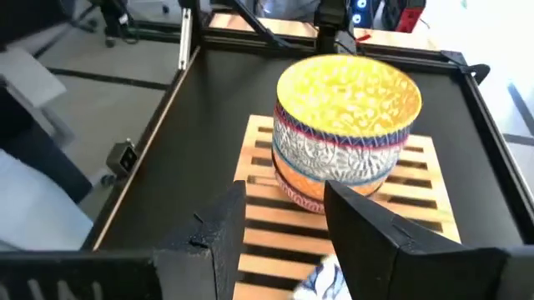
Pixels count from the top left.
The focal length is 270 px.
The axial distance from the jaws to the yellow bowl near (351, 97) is 17cm.
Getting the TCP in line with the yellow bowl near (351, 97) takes 7cm to the right and 1cm up.
